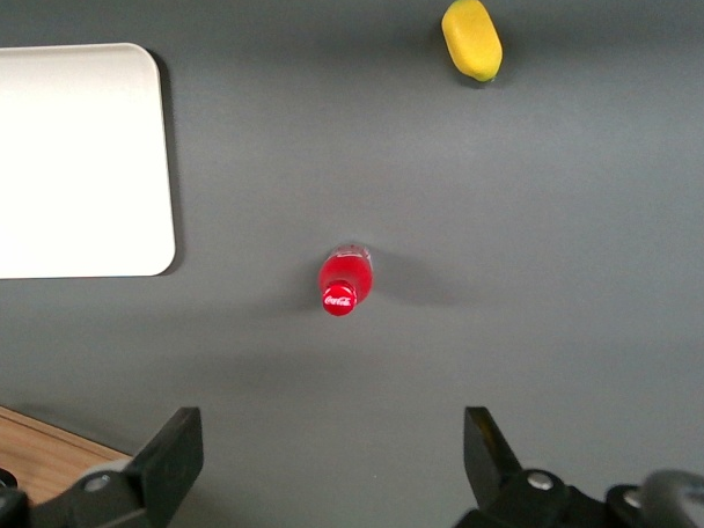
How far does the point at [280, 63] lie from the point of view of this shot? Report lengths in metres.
0.505 metres.
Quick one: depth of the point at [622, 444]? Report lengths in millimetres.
575 millimetres.
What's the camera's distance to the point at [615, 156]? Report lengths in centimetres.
51.3 centimetres.
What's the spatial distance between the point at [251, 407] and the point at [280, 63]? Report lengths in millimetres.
425 millimetres.
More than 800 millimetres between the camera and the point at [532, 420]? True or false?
False.
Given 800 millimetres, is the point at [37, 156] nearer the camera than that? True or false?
True.
